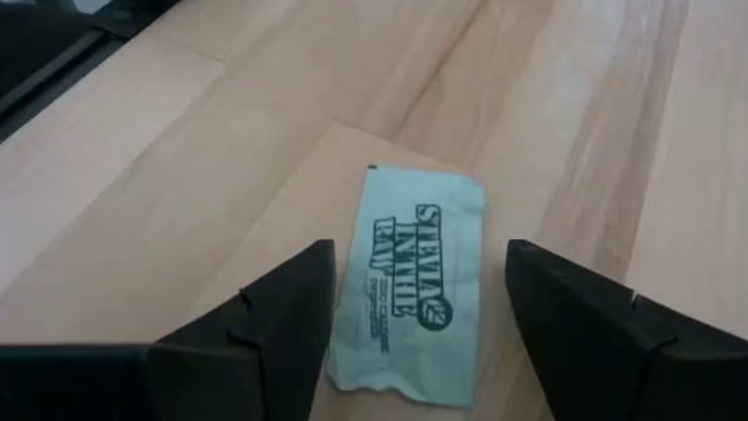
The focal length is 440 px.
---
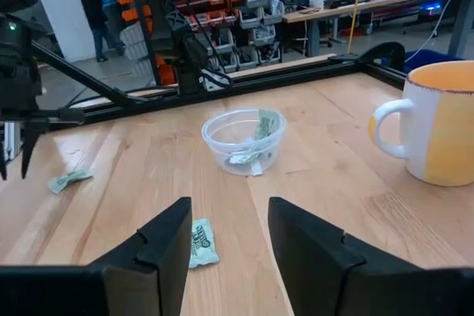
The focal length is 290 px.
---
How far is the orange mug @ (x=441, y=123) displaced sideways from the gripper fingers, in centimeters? 19.7 right
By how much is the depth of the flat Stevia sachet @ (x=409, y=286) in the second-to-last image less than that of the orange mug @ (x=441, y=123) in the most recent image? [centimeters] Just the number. 13.7
